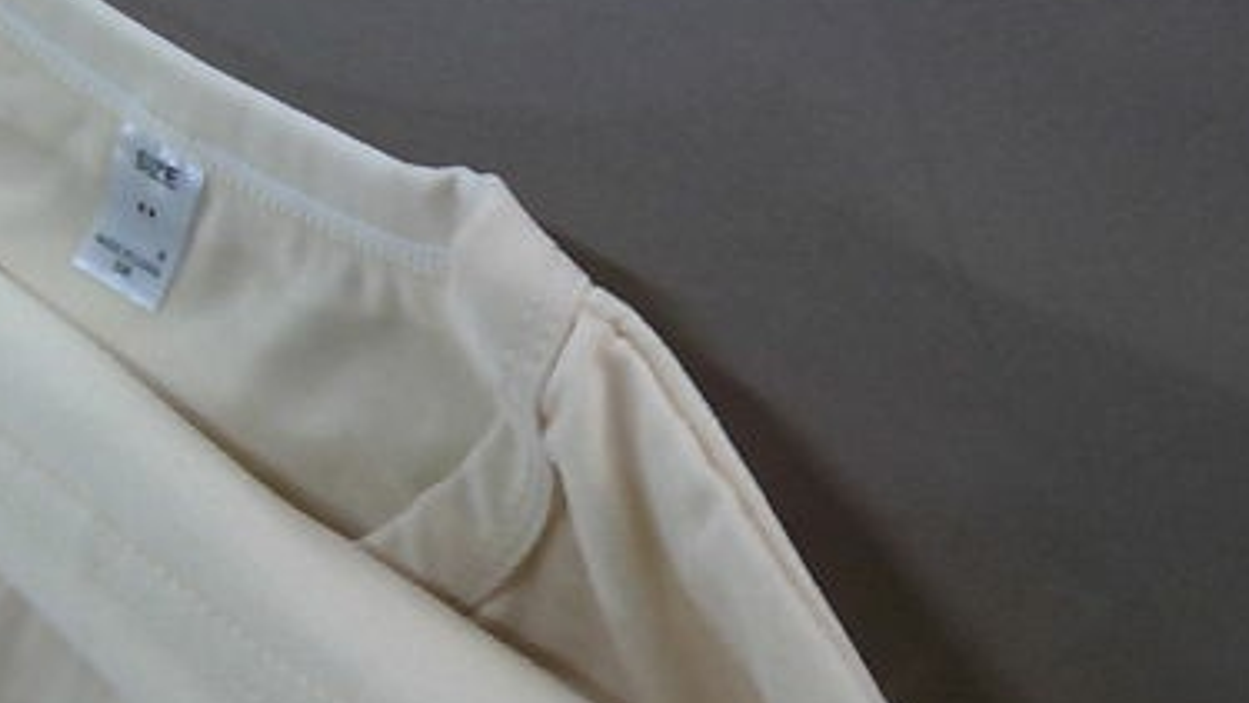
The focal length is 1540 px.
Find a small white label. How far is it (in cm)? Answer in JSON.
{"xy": [131, 248], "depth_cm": 25.8}
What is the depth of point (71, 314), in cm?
26.2
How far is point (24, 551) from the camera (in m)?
0.240
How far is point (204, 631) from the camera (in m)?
0.219
